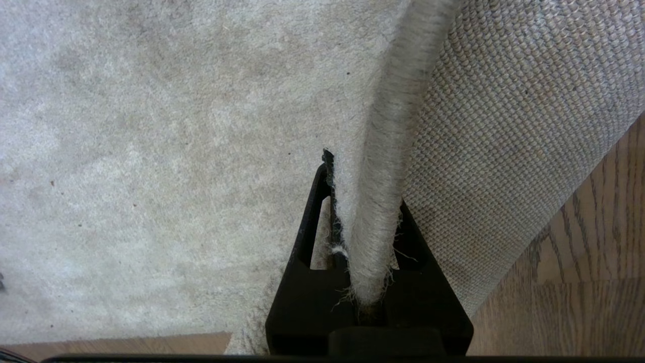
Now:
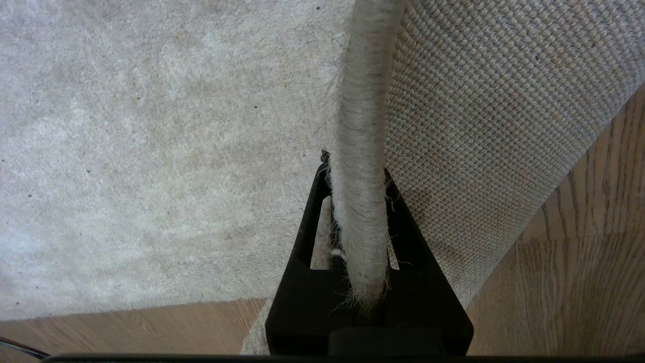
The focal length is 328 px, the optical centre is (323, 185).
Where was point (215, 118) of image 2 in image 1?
[252, 162]
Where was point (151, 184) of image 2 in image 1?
[190, 219]
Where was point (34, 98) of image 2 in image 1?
[97, 141]
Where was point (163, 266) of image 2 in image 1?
[191, 296]
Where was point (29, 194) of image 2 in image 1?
[79, 224]
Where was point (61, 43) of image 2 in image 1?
[127, 97]
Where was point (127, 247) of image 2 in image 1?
[161, 276]
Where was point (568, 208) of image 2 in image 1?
[580, 253]
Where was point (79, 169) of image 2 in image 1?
[126, 203]
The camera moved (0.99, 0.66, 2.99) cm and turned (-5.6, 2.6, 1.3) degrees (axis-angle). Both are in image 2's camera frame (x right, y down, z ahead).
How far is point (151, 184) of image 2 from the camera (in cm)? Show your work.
In image 1: (190, 219)
Lens distortion: small
With the camera's turn undone = (190, 219) rotated by (5.6, -2.6, -1.3) degrees = (174, 190)
Disparity in x = 174 - 151 = 23 px
Pixels from centre = 174 - 323 = -149 px
Depth = (focal length × move right - pixels from centre × move ahead) / disparity = (328 × 0.99 - (-149) × 2.99) / 23 = (324.72 - (-445.51)) / 23 = 770.23 / 23 = 33.5 cm
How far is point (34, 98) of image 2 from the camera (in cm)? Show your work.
In image 1: (97, 141)
Lens distortion: small
With the camera's turn undone = (97, 141) rotated by (5.6, -2.6, -1.3) degrees = (69, 111)
Disparity in x = 69 - 34 = 35 px
Pixels from centre = 69 - 323 = -254 px
Depth = (focal length × move right - pixels from centre × move ahead) / disparity = (328 × 0.99 - (-254) × 2.99) / 35 = (324.72 - (-759.46)) / 35 = 1084.18 / 35 = 31.0 cm
